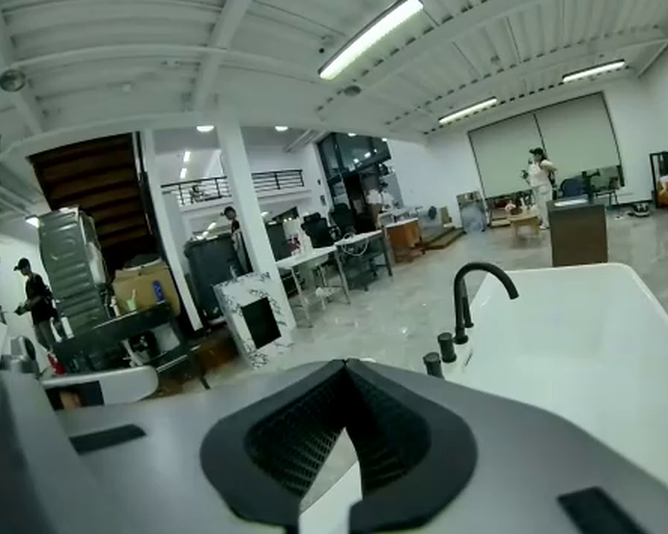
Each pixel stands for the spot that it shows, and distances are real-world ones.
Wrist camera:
distance from the point at (230, 351) to the point at (370, 238) is roughly 7.9 ft
The actual distance between the point at (397, 166) and the point at (443, 208) is close to 4.9 ft.
Taking depth into account, the point at (429, 202) and the point at (247, 318) are 15.4 ft apart.
In camera coordinates, the point at (397, 166) has a depth of 16.6 ft.
